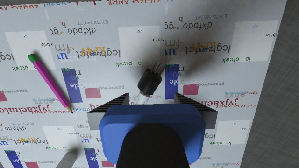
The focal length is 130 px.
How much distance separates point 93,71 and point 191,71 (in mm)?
154

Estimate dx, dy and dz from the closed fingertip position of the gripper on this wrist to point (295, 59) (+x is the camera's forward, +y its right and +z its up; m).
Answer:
(0.014, 0.219, 0.056)

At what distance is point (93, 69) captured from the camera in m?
0.199

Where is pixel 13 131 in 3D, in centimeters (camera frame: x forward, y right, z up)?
(24.1, -25.8, -9.0)

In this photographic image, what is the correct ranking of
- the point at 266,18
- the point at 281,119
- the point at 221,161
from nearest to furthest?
the point at 266,18
the point at 281,119
the point at 221,161

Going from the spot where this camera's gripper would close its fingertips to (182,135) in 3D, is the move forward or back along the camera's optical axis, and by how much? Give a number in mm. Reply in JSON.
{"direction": "back", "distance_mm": 84}

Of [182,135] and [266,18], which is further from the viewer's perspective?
[266,18]

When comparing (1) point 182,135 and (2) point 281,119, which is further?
(2) point 281,119

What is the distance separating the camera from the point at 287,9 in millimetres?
170

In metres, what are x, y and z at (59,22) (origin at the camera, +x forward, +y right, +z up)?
(0.176, -0.125, 0.086)

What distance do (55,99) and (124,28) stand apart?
168 millimetres

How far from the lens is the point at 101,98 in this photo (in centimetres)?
21.6

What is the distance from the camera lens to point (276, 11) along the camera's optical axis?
171 millimetres

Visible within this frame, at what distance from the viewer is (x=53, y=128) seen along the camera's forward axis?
0.238m

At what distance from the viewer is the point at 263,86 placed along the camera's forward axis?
0.682ft

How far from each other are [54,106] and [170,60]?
0.703 feet

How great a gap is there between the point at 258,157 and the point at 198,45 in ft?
0.882

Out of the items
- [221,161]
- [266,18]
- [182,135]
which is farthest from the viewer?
[221,161]

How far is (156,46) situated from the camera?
18.7cm

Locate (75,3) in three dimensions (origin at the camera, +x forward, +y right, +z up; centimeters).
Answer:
(16.9, -9.8, 10.7)

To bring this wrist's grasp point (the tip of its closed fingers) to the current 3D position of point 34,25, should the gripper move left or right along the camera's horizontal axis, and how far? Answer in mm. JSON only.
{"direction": "left", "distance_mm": 164}

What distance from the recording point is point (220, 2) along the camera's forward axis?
167 mm

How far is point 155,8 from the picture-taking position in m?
0.170

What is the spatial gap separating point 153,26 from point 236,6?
113mm

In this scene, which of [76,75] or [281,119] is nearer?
[76,75]

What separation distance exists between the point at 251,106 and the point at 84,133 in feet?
1.005

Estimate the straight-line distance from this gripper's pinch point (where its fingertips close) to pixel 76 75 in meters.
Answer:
0.125
